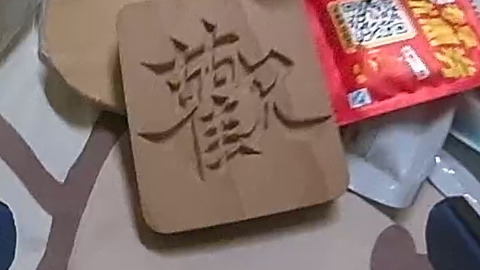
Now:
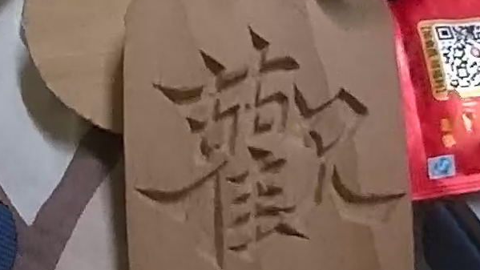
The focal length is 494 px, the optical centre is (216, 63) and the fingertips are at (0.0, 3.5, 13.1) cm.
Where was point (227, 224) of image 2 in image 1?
[203, 150]
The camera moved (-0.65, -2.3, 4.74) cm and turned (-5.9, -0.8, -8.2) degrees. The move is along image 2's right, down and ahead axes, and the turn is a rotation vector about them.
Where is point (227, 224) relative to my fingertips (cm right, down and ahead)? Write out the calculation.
Same point in image 1: (203, 150)
Lens distortion: small
With the camera's turn undone = (203, 150) rotated by (5.9, 0.8, 8.2) degrees = (201, 96)
Disparity in y = 96 - 224 = -128 px
Pixels from centre = 96 - 63 = 33 px
Depth = (focal length * move down - pixels from centre * move ahead) / disparity = (494 * (-2.3) - 33 * 4.74) / (-128) = (-1136.2 - 156.42) / (-128) = -1292.62 / (-128) = 10.1 cm
Right of the camera = (x - centre x) * depth / focal length = (227 - 216) * 10.1 / 494 = 0.2 cm
Down from the camera = (y - centre y) * depth / focal length = (224 - 63) * 10.1 / 494 = 3.3 cm
From the fingertips = (right, down, depth) - fingertips = (0.2, 3.3, 10.1) - (0.0, 3.5, 13.1) = (0.2, -0.2, -3.0) cm
Between the fingers? maybe
